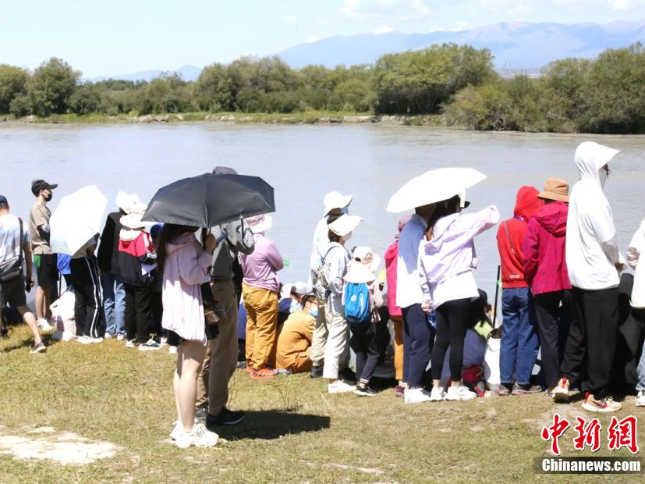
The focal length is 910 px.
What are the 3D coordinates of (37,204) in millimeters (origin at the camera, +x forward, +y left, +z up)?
(9518, 2990, 397)

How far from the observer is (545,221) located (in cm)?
644

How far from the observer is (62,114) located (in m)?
60.1

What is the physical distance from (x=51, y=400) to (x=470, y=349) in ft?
10.6

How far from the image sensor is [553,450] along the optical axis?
528cm

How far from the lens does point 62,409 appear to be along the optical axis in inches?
263

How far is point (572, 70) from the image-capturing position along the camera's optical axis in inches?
1580

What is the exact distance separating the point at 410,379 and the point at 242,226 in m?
1.92

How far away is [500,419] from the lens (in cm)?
600

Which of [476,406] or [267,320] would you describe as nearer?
[476,406]

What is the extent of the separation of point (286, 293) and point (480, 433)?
367 cm

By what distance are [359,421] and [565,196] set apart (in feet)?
7.12

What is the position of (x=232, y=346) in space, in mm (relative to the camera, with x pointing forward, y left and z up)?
(5741, 572, -663)

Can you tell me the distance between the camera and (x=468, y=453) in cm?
529

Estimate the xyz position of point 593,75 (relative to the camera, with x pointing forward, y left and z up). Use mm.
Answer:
(38678, -11514, 7064)

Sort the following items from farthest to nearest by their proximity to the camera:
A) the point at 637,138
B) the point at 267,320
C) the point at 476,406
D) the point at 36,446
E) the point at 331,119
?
the point at 331,119
the point at 637,138
the point at 267,320
the point at 476,406
the point at 36,446

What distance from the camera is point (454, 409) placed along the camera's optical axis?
248 inches

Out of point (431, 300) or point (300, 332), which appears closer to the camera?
point (431, 300)

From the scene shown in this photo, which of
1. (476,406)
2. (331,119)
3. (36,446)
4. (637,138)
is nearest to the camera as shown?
(36,446)

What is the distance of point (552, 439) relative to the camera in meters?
5.49

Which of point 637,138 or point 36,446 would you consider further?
point 637,138

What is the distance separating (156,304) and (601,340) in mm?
4516

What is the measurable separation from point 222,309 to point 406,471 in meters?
1.45
